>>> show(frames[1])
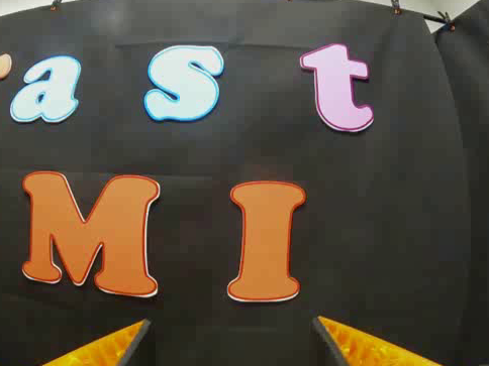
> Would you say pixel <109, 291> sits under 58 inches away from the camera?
Yes.
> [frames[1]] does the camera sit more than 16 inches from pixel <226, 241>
Yes.
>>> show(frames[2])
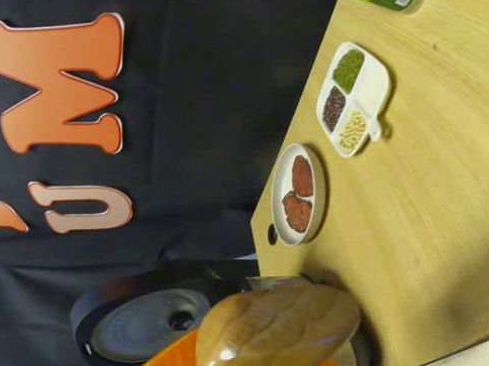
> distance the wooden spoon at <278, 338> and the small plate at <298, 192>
21.4 inches.
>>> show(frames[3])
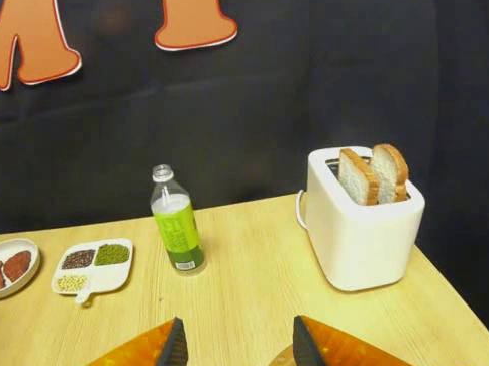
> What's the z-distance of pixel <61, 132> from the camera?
24.1 inches.
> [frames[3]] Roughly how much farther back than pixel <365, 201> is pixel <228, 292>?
3.2 inches.
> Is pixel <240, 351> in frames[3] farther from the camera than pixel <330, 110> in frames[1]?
No.
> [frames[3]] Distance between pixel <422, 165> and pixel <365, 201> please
20.1 inches.
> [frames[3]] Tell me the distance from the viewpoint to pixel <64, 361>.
13.5 inches.
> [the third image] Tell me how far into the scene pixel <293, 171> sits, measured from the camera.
28.8 inches.
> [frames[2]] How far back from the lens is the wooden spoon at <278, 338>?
3.3 inches.
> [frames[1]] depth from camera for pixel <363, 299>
26.4 inches.
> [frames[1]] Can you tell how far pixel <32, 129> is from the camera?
27.1 inches.
